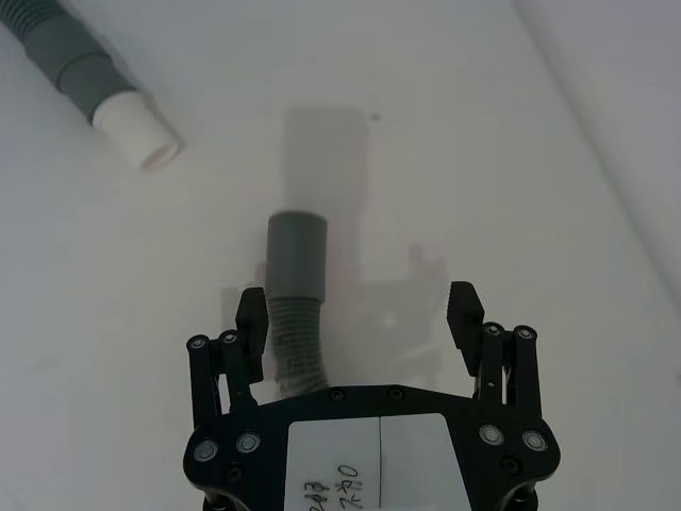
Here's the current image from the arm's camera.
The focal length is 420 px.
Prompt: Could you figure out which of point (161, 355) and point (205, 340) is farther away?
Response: point (161, 355)

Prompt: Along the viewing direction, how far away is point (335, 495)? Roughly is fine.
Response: 9 cm

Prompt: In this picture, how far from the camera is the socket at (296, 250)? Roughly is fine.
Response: 21 cm

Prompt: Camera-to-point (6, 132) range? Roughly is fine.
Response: 19 cm

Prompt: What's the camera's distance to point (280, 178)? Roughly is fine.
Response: 22 cm

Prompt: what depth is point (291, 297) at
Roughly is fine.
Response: 20 cm

